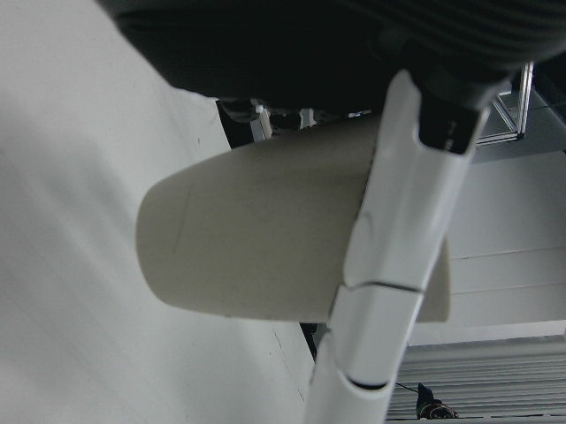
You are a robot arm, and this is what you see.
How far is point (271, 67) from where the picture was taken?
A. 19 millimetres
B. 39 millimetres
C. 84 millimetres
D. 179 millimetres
C.
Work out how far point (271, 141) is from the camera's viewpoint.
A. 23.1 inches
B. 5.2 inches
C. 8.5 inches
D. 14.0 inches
B.
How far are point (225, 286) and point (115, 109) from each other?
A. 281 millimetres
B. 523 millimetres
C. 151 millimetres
A.
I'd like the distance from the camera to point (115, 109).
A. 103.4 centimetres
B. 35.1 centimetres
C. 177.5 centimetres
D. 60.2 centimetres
B.
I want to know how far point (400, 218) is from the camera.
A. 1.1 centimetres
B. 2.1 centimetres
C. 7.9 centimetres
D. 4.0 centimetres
C.
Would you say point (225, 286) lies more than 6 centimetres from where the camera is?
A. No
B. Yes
B.
